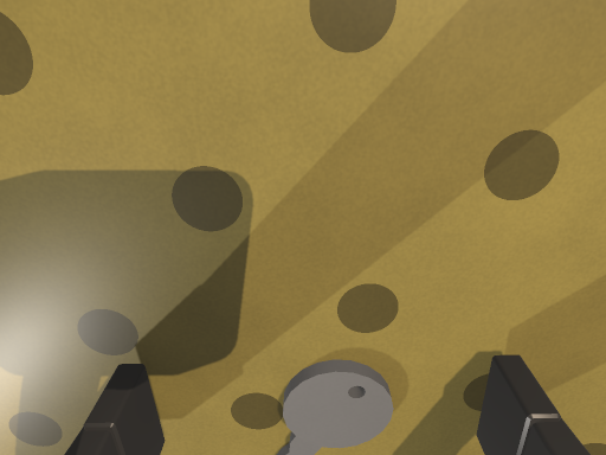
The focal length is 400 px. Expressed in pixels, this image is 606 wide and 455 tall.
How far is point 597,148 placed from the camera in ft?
0.233

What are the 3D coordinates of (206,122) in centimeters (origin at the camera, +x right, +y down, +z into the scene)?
(-1.6, -1.8, 6.9)

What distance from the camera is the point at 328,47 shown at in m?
0.064

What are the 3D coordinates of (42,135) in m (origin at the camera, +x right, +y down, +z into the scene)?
(-0.045, -0.016, 0.070)

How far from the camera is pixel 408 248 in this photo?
0.262 ft

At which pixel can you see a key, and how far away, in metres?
(335, 407), 0.095 metres

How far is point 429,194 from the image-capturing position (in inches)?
2.95

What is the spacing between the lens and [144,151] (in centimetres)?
7.1

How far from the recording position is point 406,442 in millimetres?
106

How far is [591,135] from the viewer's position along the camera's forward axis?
0.070 meters

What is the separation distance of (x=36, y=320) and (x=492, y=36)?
0.341ft

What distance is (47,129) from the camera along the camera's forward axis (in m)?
0.069

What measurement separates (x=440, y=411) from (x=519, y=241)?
49 mm
